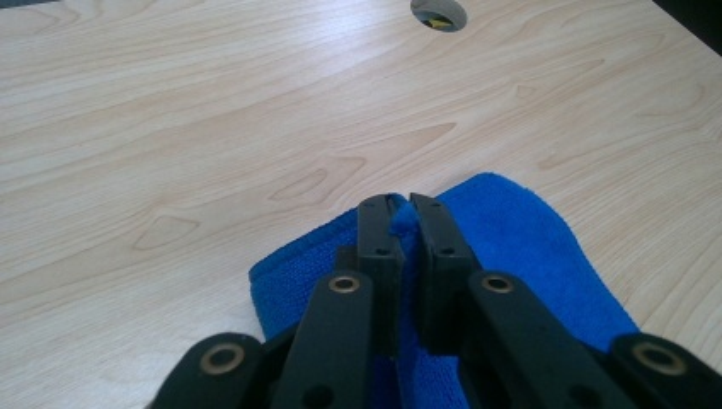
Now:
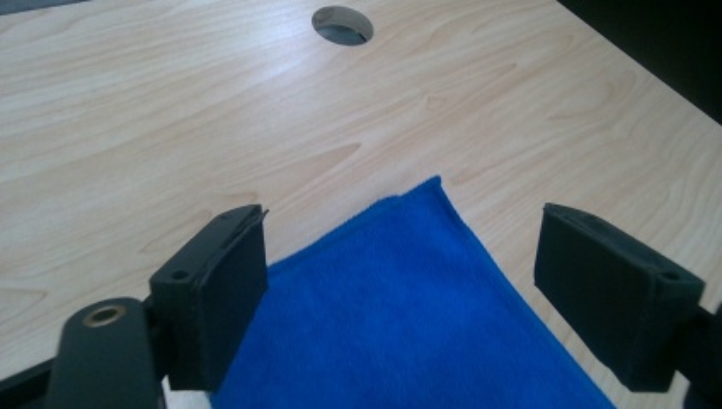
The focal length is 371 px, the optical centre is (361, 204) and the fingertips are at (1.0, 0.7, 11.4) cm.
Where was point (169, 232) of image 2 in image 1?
[292, 184]
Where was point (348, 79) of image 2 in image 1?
[444, 63]
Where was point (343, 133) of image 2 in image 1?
[439, 112]
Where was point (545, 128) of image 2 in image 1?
[632, 124]
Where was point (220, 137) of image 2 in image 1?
[332, 106]
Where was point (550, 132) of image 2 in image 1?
[637, 128]
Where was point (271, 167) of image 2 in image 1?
[377, 137]
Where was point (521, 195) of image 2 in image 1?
[605, 185]
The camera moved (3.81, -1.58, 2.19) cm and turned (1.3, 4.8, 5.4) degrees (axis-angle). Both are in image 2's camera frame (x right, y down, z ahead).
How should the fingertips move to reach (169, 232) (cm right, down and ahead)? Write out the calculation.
In image 1: (292, 184)
Lens distortion: small
With the camera's turn undone = (292, 184) rotated by (-1.3, -4.8, -5.4) degrees = (258, 200)
Shift in x = 258 - 169 = 89 px
Pixels from centre = 258 - 361 = -103 px
Depth = (focal length * move right - pixels from centre * move ahead) / shift = (371 * 3.81 - (-103) * 2.19) / 89 = (1413.51 - (-225.57)) / 89 = 1639.08 / 89 = 18.4 cm
Right of the camera = (x - centre x) * depth / focal length = (169 - 361) * 18.4 / 371 = -9.5 cm
Down from the camera = (y - centre y) * depth / focal length = (232 - 204) * 18.4 / 371 = 1.4 cm
From the fingertips = (right, down, depth) - fingertips = (-9.5, 1.4, 18.4) - (1.0, 0.7, 11.4) = (-10.5, 0.7, 7.0) cm
Between the fingers? no
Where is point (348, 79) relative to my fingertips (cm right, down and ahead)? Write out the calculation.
In image 1: (444, 63)
Lens distortion: small
With the camera's turn undone = (444, 63) rotated by (-1.3, -4.8, -5.4) degrees = (399, 69)
Shift in x = 399 - 348 = 51 px
Pixels from centre = 399 - 361 = 38 px
Depth = (focal length * move right - pixels from centre * move ahead) / shift = (371 * 3.81 - 38 * 2.19) / 51 = (1413.51 - 83.22) / 51 = 1330.29 / 51 = 26.1 cm
Right of the camera = (x - centre x) * depth / focal length = (348 - 361) * 26.1 / 371 = -0.9 cm
Down from the camera = (y - centre y) * depth / focal length = (79 - 204) * 26.1 / 371 = -8.8 cm
From the fingertips = (right, down, depth) - fingertips = (-0.9, -8.8, 26.1) - (1.0, 0.7, 11.4) = (-1.9, -9.5, 14.7) cm
Between the fingers? no
